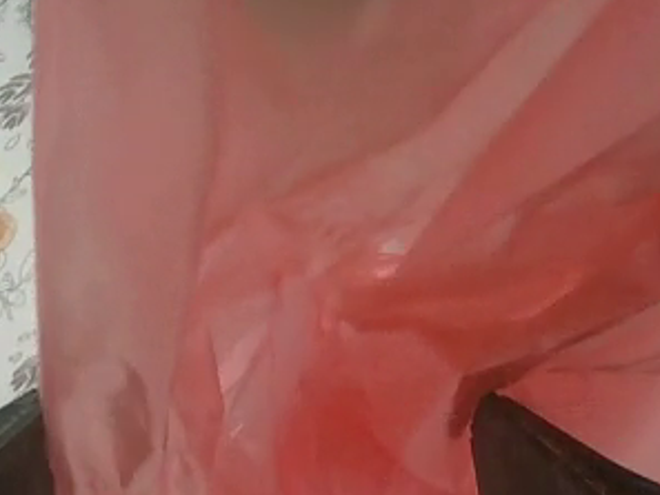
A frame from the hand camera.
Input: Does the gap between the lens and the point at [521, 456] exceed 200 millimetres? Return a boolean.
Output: false
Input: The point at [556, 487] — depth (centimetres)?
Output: 10.8 centimetres
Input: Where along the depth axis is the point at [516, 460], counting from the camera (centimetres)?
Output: 12.8 centimetres
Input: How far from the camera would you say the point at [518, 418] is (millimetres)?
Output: 131 millimetres
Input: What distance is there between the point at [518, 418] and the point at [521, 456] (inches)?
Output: 0.3 inches
